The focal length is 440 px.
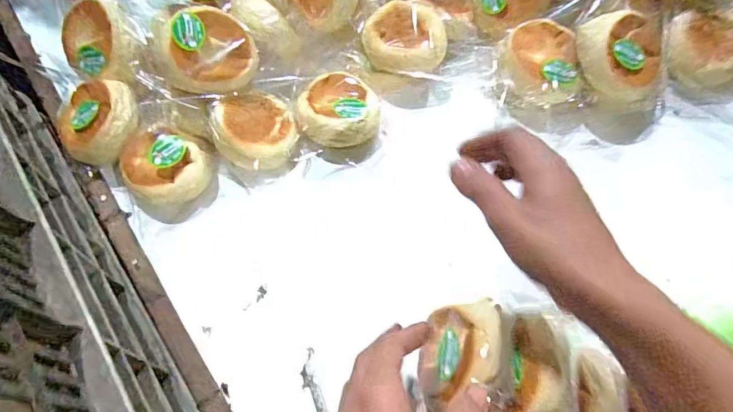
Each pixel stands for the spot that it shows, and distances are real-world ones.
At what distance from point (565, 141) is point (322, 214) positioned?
0.285 meters

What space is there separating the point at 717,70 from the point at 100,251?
691mm

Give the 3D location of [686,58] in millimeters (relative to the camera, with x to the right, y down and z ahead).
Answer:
(367, -170, 512)

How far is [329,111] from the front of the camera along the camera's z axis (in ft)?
1.551

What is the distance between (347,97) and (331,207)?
0.124 meters

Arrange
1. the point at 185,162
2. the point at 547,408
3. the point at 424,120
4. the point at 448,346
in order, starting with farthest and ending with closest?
the point at 424,120, the point at 185,162, the point at 448,346, the point at 547,408

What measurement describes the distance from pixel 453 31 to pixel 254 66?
237 mm

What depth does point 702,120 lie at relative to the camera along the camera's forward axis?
1.680 feet

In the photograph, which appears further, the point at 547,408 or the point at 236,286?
the point at 236,286

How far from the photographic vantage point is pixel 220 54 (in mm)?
447

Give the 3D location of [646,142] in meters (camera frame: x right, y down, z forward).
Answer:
(0.315, -0.071, 0.503)

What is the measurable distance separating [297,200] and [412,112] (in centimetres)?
17.8

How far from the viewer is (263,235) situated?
1.493ft

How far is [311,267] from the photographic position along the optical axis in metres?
0.434

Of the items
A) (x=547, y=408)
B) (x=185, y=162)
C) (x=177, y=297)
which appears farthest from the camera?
(x=185, y=162)

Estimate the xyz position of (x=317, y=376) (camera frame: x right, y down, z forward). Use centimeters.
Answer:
(-4.3, 14.8, 38.5)

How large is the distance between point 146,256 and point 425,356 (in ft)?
0.927

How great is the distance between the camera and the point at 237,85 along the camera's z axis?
46.3 centimetres

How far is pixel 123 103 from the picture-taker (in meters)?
0.457

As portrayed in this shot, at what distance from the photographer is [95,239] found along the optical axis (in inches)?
17.50

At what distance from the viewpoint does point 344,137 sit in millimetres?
473

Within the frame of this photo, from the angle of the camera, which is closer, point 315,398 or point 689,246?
point 315,398

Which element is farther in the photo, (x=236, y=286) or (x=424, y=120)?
(x=424, y=120)
